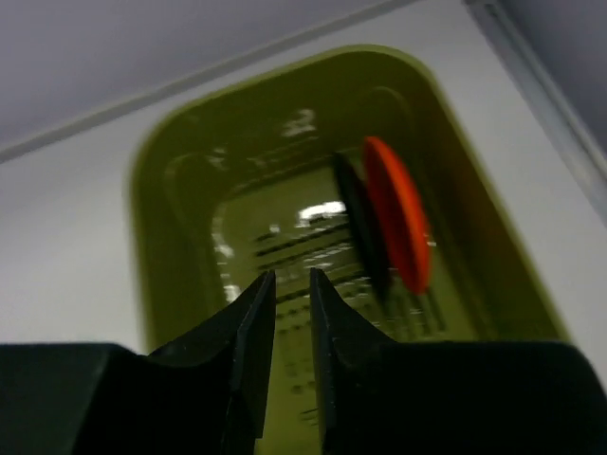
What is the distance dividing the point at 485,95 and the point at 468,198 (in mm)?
234

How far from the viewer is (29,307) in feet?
1.584

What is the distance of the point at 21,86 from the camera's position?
1.697ft

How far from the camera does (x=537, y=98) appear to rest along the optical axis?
456mm

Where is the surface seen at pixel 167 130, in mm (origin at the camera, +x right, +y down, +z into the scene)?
(-123, -89, 331)

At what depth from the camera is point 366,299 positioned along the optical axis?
396 millimetres

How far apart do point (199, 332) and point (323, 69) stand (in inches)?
11.84

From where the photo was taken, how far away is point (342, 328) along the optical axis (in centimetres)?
8.8

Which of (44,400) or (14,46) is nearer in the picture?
(44,400)

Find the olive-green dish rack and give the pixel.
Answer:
(172, 181)

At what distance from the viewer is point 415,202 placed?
0.882ft

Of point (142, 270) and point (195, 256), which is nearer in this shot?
point (142, 270)

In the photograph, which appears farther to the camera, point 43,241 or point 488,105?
point 43,241

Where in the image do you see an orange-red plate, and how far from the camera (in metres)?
[395,227], 0.315 metres

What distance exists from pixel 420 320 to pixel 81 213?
0.464 meters

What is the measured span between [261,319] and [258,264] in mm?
319

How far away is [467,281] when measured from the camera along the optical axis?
0.362 m

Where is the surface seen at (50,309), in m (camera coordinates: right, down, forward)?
(-0.328, 0.102, 0.477)

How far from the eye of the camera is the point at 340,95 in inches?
14.45

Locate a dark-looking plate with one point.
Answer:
(359, 223)
